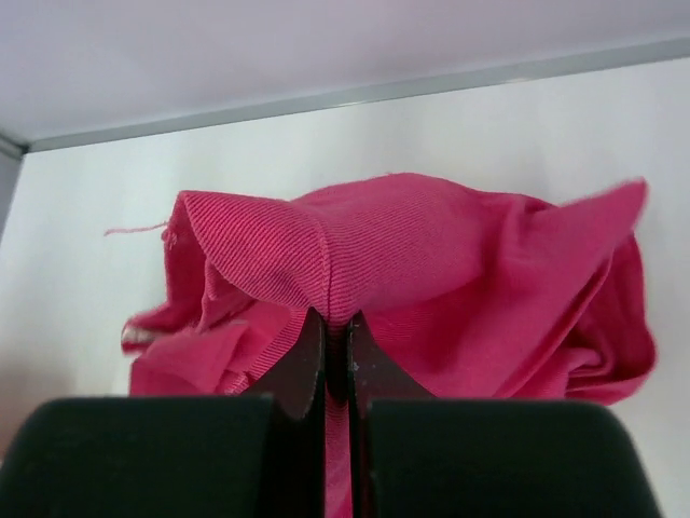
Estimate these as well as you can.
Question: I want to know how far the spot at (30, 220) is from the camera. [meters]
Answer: 0.634

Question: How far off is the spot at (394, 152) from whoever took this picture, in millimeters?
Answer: 486

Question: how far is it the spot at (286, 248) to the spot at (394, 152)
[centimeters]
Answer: 38.9

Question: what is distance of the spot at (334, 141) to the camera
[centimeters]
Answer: 51.3

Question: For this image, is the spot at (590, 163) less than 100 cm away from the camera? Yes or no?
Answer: Yes.

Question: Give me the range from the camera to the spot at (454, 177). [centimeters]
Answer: 45.6

